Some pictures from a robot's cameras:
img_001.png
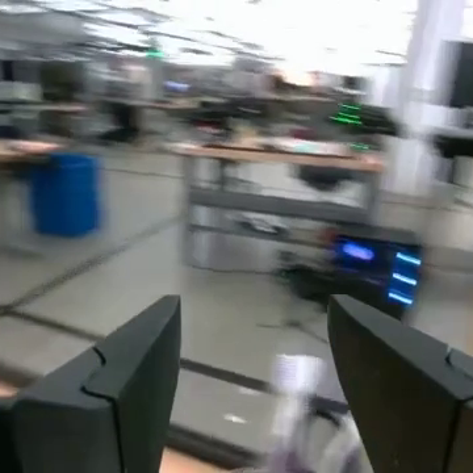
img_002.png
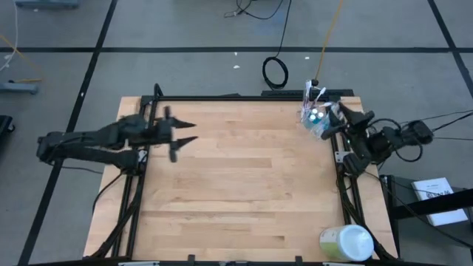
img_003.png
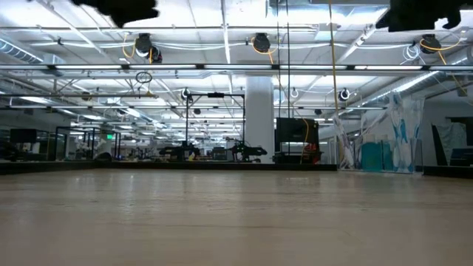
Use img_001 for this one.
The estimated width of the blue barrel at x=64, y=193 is 1.7ft.
